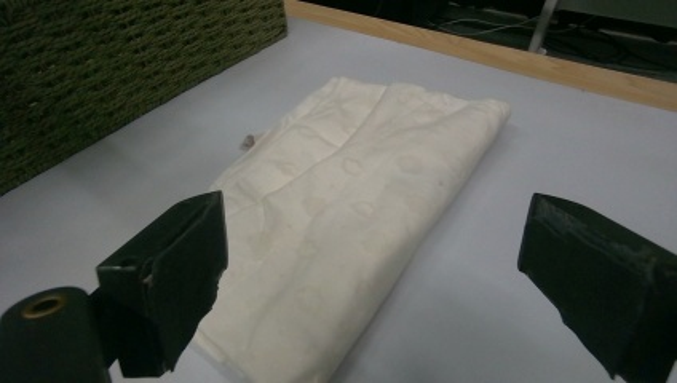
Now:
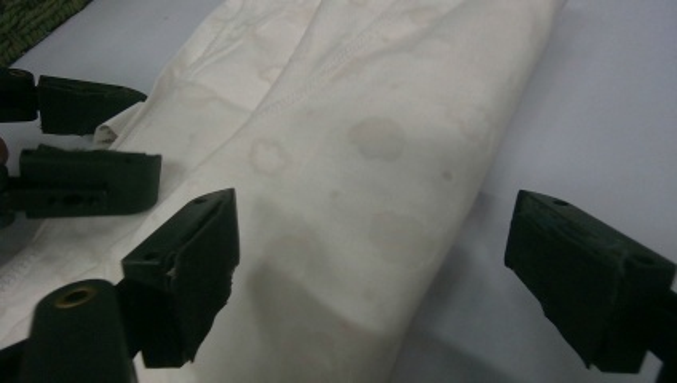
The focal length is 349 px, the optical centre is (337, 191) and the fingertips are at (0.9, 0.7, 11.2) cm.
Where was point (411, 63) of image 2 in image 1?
[428, 134]
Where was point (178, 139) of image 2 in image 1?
[295, 153]
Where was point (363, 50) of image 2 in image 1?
[404, 125]
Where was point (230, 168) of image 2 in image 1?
[331, 169]
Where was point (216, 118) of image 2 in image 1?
[318, 146]
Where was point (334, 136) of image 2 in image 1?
[388, 161]
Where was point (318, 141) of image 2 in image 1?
[379, 162]
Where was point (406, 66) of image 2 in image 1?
[425, 135]
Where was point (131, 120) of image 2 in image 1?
[262, 138]
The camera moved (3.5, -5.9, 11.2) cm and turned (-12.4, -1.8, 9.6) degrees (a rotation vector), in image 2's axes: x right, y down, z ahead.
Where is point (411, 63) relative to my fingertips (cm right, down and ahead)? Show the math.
In image 1: (428, 134)
Lens distortion: small, but the shift is too small to rely on once the turn is undone
Depth ≈ 12.3 cm
Right of the camera = (x - centre x) * depth / focal length = (411 - 337) * 12.3 / 349 = 2.6 cm
Down from the camera = (y - centre y) * depth / focal length = (63 - 191) * 12.3 / 349 = -4.5 cm
From the fingertips = (right, down, depth) - fingertips = (2.6, -4.5, 12.3) - (0.9, 0.7, 11.2) = (1.7, -5.2, 1.1) cm
Is that point where the fingertips would close? no
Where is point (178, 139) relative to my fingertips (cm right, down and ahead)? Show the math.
In image 1: (295, 153)
Lens distortion: small
Corrected for the turn = (295, 153) rotated by (12.4, 1.8, -9.6) degrees = (292, 81)
Shift in x = 292 - 178 = 114 px
Pixels from centre = 292 - 337 = -45 px
Depth = (focal length * move right - pixels from centre * move ahead) / shift = (349 * 3.5 - (-45) * 11.2) / 114 = (1221.5 - (-504)) / 114 = 1725.5 / 114 = 15.1 cm
Right of the camera = (x - centre x) * depth / focal length = (178 - 337) * 15.1 / 349 = -6.9 cm
Down from the camera = (y - centre y) * depth / focal length = (139 - 191) * 15.1 / 349 = -2.2 cm
From the fingertips = (right, down, depth) - fingertips = (-6.9, -2.2, 15.1) - (0.9, 0.7, 11.2) = (-7.8, -2.9, 3.9) cm
Is that point where the fingertips would close? no
